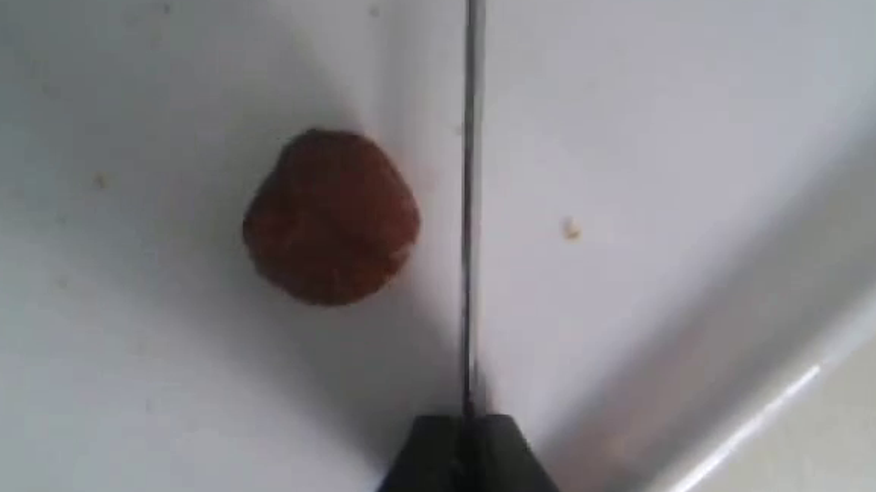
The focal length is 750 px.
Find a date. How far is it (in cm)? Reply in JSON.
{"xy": [333, 219], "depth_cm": 10.2}
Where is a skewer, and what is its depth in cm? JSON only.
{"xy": [472, 157], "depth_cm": 11.2}
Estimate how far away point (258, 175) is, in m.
0.113
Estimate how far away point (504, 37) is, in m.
0.108
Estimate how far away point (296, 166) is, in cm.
10.3
